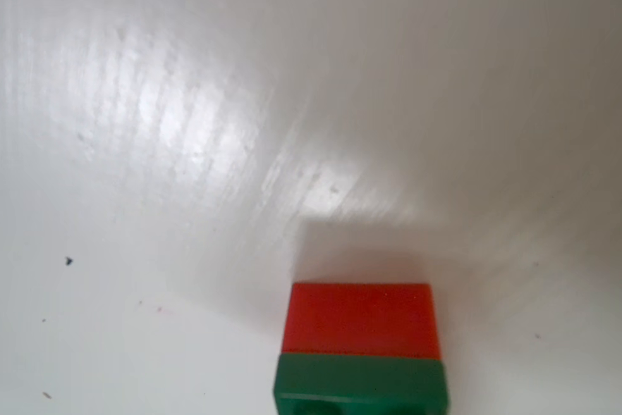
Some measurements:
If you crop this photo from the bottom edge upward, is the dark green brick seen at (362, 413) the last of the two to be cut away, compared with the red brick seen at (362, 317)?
no
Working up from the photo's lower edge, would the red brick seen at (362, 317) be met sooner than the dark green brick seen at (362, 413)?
no
